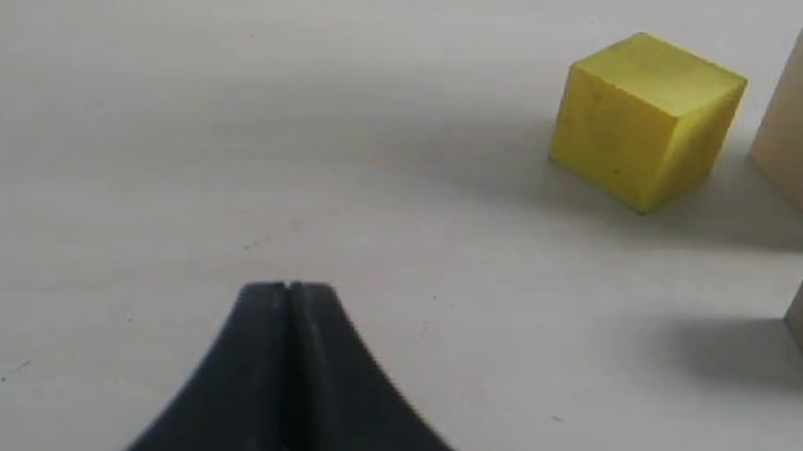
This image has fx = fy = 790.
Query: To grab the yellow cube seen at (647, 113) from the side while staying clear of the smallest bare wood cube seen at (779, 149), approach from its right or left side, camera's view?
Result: Left.
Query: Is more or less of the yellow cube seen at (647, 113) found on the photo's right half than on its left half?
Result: More.
